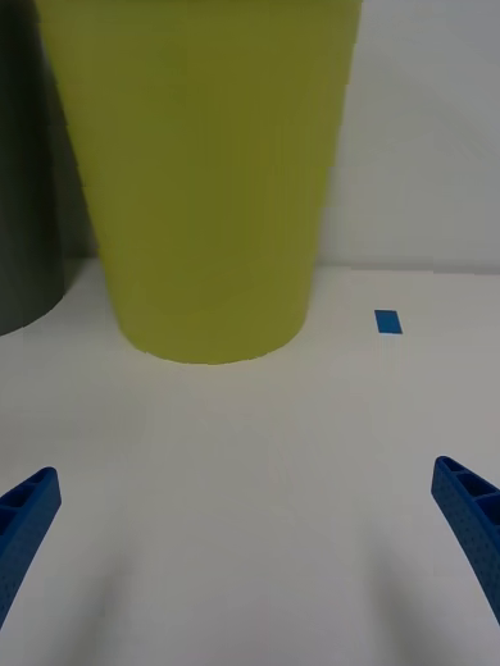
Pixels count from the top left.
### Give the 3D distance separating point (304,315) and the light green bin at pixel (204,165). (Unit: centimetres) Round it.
16

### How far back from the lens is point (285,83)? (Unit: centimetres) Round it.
26

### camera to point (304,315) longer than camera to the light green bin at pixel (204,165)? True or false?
True.

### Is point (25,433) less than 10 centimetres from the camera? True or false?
False.

